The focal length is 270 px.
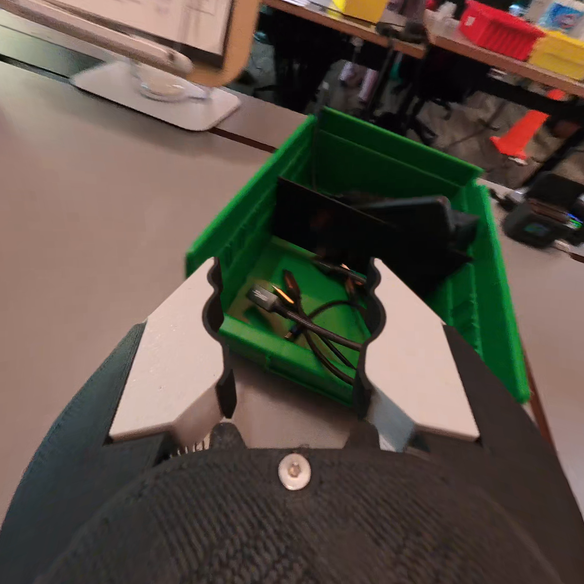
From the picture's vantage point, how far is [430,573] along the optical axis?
0.133 feet

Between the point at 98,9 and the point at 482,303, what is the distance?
501 mm

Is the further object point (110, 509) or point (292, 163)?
point (292, 163)

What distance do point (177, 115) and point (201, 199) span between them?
0.653ft

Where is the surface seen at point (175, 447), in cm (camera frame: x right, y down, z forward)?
(-2.7, 3.6, 6.5)

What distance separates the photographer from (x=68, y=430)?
0.200 ft

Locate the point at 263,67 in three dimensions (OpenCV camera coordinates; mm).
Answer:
(-268, -2143, 2491)

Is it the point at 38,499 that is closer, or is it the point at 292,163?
the point at 38,499

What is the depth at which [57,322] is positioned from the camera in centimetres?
22.1

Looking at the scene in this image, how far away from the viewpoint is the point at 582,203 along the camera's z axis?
44.4 centimetres

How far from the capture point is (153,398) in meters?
0.067

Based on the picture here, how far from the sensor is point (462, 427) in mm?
62

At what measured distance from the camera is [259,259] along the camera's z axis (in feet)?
0.974

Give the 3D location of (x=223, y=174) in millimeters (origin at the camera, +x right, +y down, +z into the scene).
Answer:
(-96, -164, 370)

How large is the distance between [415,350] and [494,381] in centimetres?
2.0

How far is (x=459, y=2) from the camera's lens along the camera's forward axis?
170.3 cm

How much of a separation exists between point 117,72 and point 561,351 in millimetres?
780

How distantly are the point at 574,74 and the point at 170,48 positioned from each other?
1.838 m

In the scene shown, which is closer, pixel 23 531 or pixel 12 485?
pixel 23 531

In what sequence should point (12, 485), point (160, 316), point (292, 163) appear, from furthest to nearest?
point (292, 163) → point (12, 485) → point (160, 316)

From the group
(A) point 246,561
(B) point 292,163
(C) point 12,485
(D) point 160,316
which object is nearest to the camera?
(A) point 246,561

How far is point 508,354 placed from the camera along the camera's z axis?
17.4 cm

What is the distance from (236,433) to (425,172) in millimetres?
371
